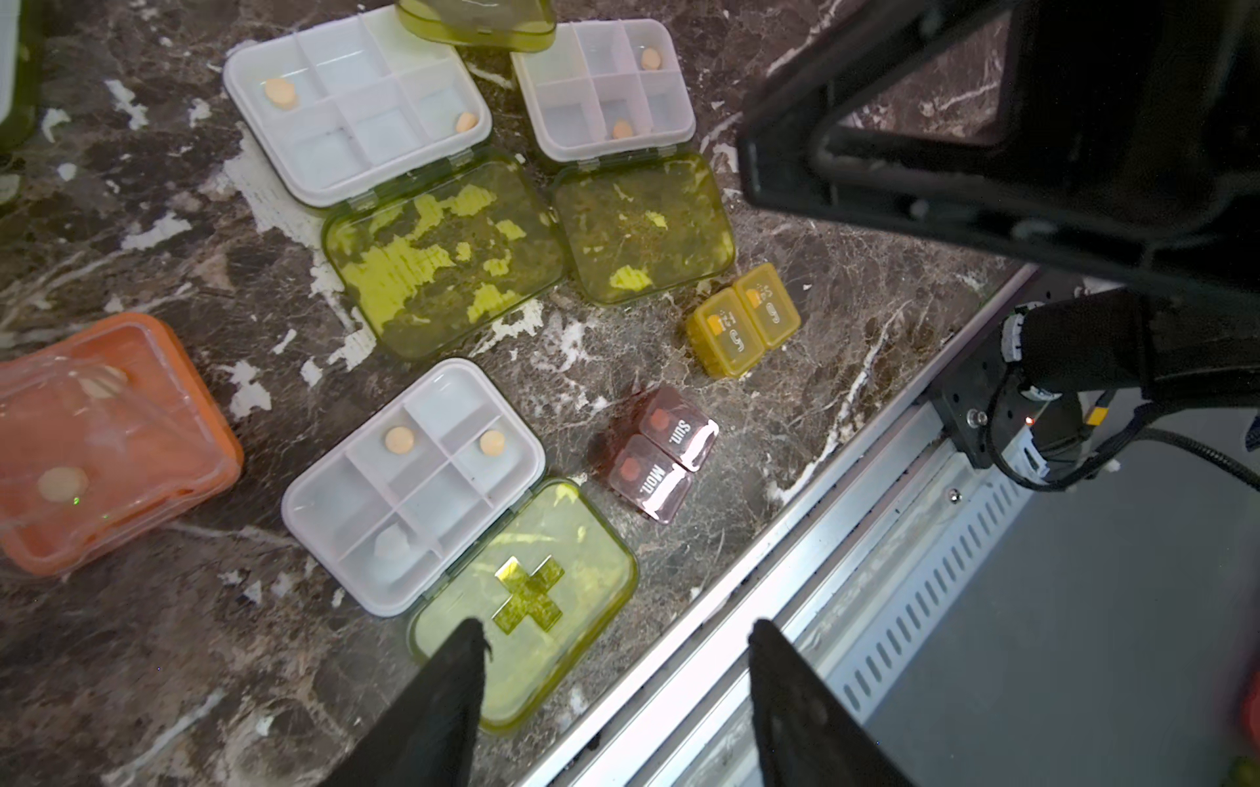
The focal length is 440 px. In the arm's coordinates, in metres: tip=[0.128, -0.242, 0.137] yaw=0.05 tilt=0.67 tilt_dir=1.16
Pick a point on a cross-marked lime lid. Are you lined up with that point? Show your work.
Cross-marked lime lid: pixel (525, 600)
Spot straight below the gripper: (527, 536)
Error right in the image ≈ 0.001 m
Error up in the image ≈ -0.028 m
Image right, in the arm's axes = (cos(yaw), sin(yaw)) = (cos(0.05), sin(0.05)) = (0.999, 0.050)
Image up, in the arm's axes = (-sin(yaw), cos(yaw)) = (-0.050, 0.999)
Move = error right * image right + error up * image up = 0.001 * (0.999, 0.050) + (-0.028) * (-0.050, 0.999) = (0.002, -0.028) m
Goal = tip + move = (0.128, -0.242) + (0.002, -0.028) = (0.130, -0.270) m
Length of the move = sqrt(0.002^2 + (-0.028)^2) = 0.028 m
Lined up (within 0.02 m)? 0.028 >= 0.02, so no
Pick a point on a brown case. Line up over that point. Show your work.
Brown case: pixel (659, 453)
Spot straight below the gripper: (527, 536)
Error right in the image ≈ 0.061 m
Error up in the image ≈ 0.037 m
Image right, in the arm's axes = (cos(yaw), sin(yaw)) = (cos(0.05), sin(0.05)) = (0.999, 0.050)
Image up, in the arm's axes = (-sin(yaw), cos(yaw)) = (-0.050, 0.999)
Move = error right * image right + error up * image up = 0.061 * (0.999, 0.050) + 0.037 * (-0.050, 0.999) = (0.059, 0.040) m
Goal = tip + move = (0.128, -0.242) + (0.059, 0.040) = (0.187, -0.202) m
Length of the move = sqrt(0.059^2 + 0.040^2) = 0.071 m
Already lined up (within 0.02 m)? 0.071 >= 0.02, so no
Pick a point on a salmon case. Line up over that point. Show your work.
Salmon case: pixel (102, 436)
Spot straight below the gripper: (527, 536)
Error right in the image ≈ -0.153 m
Error up in the image ≈ 0.045 m
Image right, in the arm's axes = (cos(yaw), sin(yaw)) = (cos(0.05), sin(0.05)) = (0.999, 0.050)
Image up, in the arm's axes = (-sin(yaw), cos(yaw)) = (-0.050, 0.999)
Move = error right * image right + error up * image up = -0.153 * (0.999, 0.050) + 0.045 * (-0.050, 0.999) = (-0.155, 0.037) m
Goal = tip + move = (0.128, -0.242) + (-0.155, 0.037) = (-0.027, -0.205) m
Length of the move = sqrt((-0.155)^2 + 0.037^2) = 0.159 m
Already lined up (within 0.02 m)? 0.159 >= 0.02, so no
